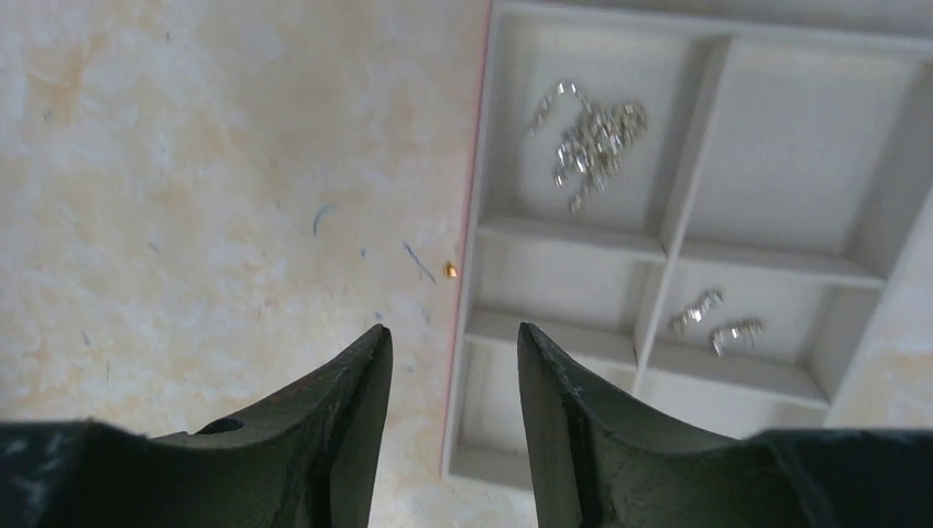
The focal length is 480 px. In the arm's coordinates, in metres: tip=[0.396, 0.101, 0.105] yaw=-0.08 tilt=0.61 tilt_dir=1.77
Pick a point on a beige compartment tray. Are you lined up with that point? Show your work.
Beige compartment tray: pixel (682, 183)
Where the gripper would land if it went straight down: (490, 260)
Gap right in the image: about 0.078 m
Gap up in the image: about 0.041 m
Image right, in the arm's axes = (cos(yaw), sin(yaw)) = (cos(-0.08), sin(-0.08)) = (0.997, -0.080)
Image up, in the arm's axes = (-sin(yaw), cos(yaw)) = (0.080, 0.997)
Move = gap right * image right + gap up * image up = 0.078 * (0.997, -0.080) + 0.041 * (0.080, 0.997) = (0.081, 0.035) m
Goal = tip + move = (0.396, 0.101) + (0.081, 0.035) = (0.477, 0.136) m
Length of the move = sqrt(0.081^2 + 0.035^2) = 0.088 m
Lined up (within 0.02 m)? 0.088 >= 0.02, so no
